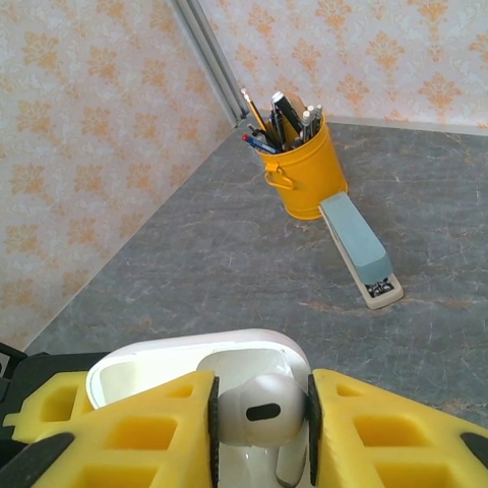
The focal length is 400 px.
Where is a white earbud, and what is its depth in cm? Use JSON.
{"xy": [262, 412], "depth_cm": 8.7}
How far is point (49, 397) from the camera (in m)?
0.120
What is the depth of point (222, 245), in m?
0.573
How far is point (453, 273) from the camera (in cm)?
40.5
